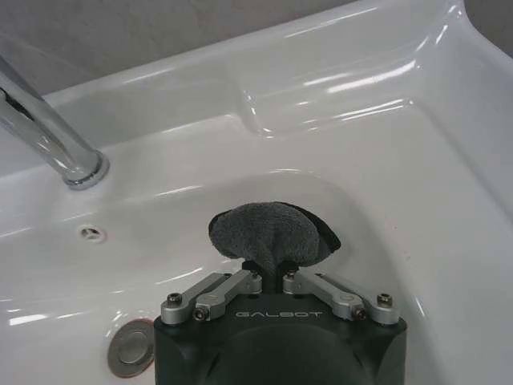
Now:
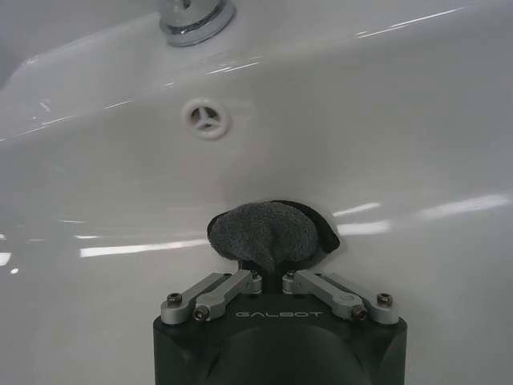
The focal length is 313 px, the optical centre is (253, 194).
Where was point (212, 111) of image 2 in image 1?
[94, 230]
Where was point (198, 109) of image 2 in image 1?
[85, 229]
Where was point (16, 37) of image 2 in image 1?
out of view
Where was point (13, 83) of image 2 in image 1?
out of view
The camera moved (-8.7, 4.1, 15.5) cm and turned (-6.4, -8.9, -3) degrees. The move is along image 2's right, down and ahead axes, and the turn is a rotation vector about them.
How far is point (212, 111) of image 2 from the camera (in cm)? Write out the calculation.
Same point in image 1: (94, 230)
Lens distortion: small
Without the rotation = (94, 230) rotated by (6.4, 8.9, 3) degrees = (151, 187)
Disparity in y = 187 - 111 = 76 px
Pixels from centre = 187 - 194 = -7 px
Depth = (focal length · move down - pixels from centre · move ahead) / disparity = (313 · 4.1 - (-7) · 15.5) / 76 = (1283.3 - (-108.5)) / 76 = 1391.8 / 76 = 18.3 cm
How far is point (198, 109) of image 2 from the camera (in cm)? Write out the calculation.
Same point in image 1: (85, 229)
Lens distortion: small
Without the rotation = (85, 229) rotated by (6.4, 8.9, 3) degrees = (143, 186)
Disparity in y = 186 - 109 = 77 px
Pixels from centre = 186 - 194 = -8 px
Depth = (focal length · move down - pixels from centre · move ahead) / disparity = (313 · 4.1 - (-8) · 15.5) / 77 = (1283.3 - (-124)) / 77 = 1407.3 / 77 = 18.3 cm
